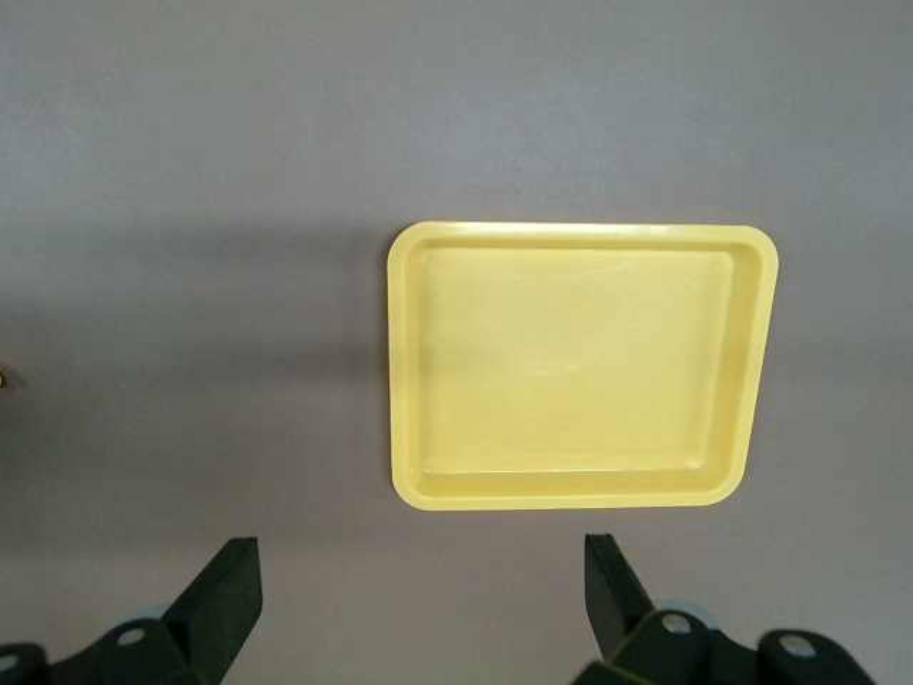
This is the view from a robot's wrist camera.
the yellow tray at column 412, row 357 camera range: 49cm
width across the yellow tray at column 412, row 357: 33cm
